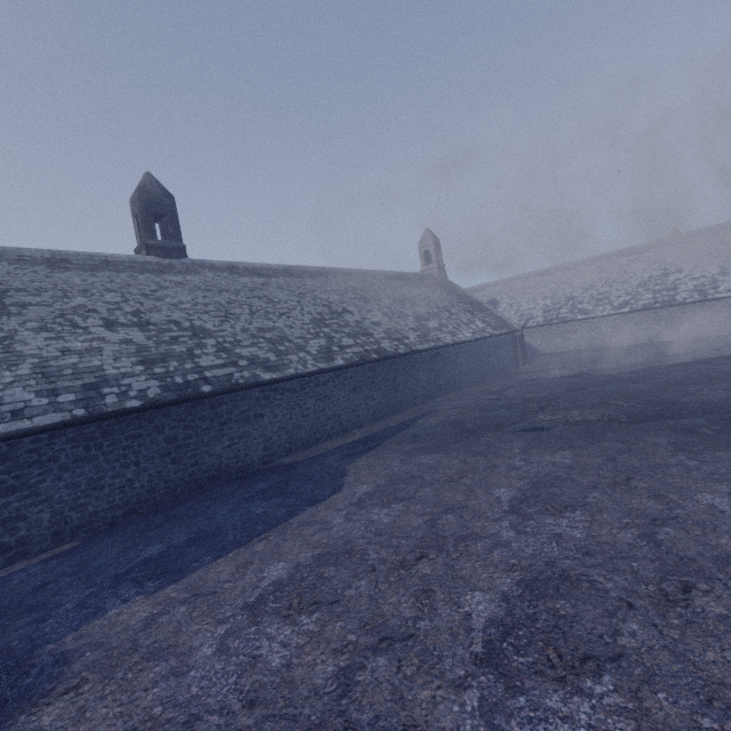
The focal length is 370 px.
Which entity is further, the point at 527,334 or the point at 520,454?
the point at 527,334

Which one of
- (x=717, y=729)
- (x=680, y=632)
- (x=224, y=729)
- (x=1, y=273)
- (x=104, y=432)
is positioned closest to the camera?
(x=717, y=729)

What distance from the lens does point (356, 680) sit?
3875 mm

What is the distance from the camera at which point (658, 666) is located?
3.50 meters

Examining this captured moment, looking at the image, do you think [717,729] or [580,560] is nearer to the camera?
[717,729]

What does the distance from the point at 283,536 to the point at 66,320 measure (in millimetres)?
10011

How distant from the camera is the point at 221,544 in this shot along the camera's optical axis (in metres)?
7.43

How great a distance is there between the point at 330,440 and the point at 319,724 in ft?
37.2

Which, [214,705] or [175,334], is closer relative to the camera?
[214,705]

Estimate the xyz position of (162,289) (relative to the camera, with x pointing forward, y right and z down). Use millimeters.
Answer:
(15125, -8390, -3143)

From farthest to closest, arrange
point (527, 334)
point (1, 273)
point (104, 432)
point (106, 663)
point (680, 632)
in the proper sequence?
point (527, 334), point (1, 273), point (104, 432), point (106, 663), point (680, 632)

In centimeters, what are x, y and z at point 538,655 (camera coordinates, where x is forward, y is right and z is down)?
(382, 181, 303)

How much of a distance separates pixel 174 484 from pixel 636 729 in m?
10.8

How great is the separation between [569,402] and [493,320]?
1562 centimetres

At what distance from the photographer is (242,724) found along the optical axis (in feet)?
11.8

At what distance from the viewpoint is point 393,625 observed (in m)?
4.55

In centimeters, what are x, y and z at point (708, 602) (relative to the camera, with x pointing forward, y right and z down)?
(412, 387, 267)

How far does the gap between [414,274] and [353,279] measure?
8054 mm

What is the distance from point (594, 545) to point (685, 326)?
33390 millimetres

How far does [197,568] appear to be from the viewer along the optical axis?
6652 mm

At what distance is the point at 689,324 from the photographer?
29328 millimetres

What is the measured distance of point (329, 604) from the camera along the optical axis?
16.8 ft

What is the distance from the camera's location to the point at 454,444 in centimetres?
1148
